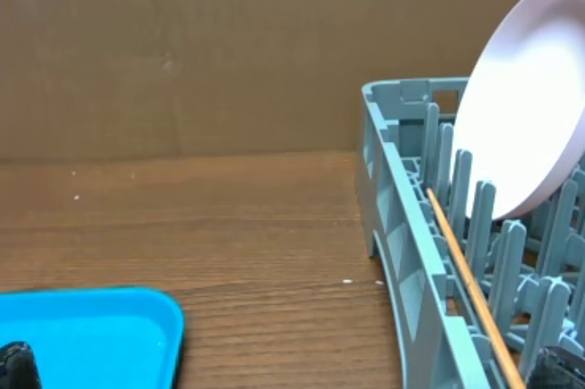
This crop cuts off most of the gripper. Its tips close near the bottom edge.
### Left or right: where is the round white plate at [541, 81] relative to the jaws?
right

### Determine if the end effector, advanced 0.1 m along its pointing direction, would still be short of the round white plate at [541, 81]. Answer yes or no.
yes

